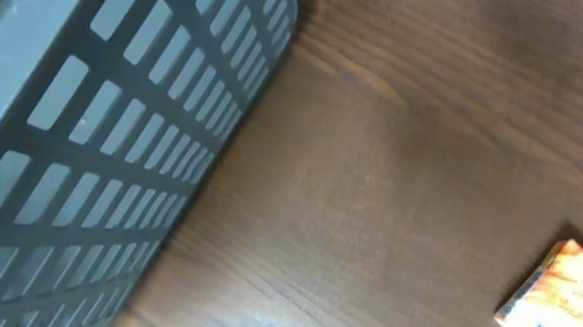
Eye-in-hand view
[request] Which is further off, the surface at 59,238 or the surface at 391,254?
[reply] My answer is the surface at 391,254.
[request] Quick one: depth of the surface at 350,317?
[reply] 354 millimeters, roughly.
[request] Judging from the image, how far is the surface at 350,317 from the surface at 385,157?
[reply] Around 126 millimeters, point to point.
